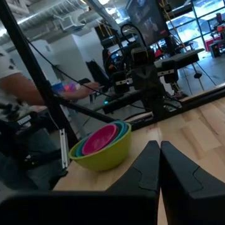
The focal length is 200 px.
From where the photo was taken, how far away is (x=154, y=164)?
0.075 meters

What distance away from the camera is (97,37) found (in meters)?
5.143

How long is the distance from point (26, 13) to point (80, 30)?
1309 millimetres

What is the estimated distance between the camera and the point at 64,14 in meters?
4.523

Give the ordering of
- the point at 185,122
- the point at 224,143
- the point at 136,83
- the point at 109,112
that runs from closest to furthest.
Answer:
the point at 224,143, the point at 136,83, the point at 185,122, the point at 109,112

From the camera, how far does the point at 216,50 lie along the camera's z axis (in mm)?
4457

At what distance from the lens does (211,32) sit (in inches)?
170.53

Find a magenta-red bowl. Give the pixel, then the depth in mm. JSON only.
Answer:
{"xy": [99, 137], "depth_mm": 600}

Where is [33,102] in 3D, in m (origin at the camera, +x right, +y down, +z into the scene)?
(-0.339, -0.045, 0.941)

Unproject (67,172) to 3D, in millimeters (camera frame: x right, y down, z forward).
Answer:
(-141, 191, 666)

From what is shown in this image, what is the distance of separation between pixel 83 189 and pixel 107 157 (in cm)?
10.2

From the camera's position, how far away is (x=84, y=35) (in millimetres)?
5143

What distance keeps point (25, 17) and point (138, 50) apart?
452.9 cm

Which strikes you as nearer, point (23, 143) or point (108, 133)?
point (108, 133)

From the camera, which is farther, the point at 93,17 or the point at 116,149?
the point at 93,17

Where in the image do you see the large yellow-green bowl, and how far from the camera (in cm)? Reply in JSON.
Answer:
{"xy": [106, 157], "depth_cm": 50.9}

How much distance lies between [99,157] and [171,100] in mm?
418

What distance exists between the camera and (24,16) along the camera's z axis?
4.272m

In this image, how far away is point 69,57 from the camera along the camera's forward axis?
203.05 inches
